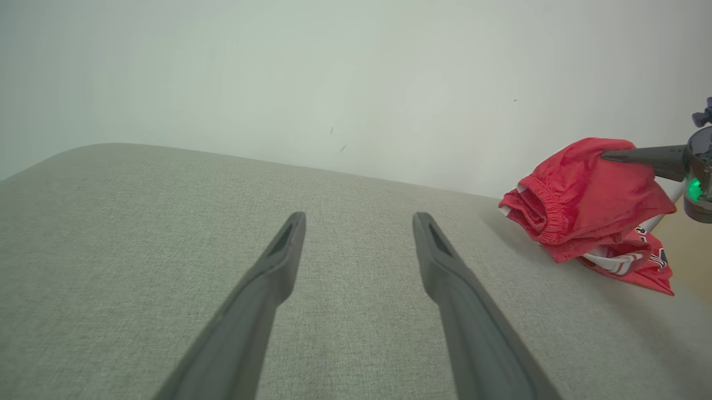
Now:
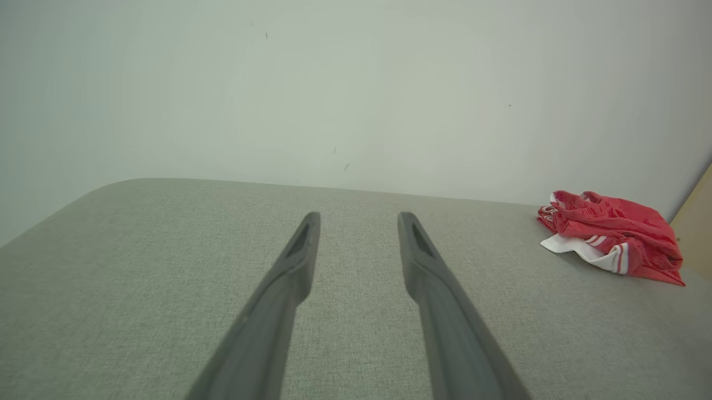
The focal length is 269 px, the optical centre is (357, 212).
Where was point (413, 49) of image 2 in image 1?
[425, 29]
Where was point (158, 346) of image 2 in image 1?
[129, 338]
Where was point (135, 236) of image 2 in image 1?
[107, 207]
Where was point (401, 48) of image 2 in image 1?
[414, 26]
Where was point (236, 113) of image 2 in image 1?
[228, 80]
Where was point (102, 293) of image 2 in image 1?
[64, 271]
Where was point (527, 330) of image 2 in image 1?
[530, 334]
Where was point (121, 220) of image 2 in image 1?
[91, 187]
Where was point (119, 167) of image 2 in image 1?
[94, 129]
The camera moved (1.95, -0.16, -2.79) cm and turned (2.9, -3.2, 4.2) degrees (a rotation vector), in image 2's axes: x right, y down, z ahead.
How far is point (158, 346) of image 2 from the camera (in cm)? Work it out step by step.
Match in image 1: (129, 338)
Lens distortion: too large to triangulate
Depth by eye: about 20.1 cm
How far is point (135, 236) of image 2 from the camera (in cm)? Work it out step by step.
Match in image 1: (107, 207)
Lens distortion: too large to triangulate
Depth by eye: about 30.0 cm
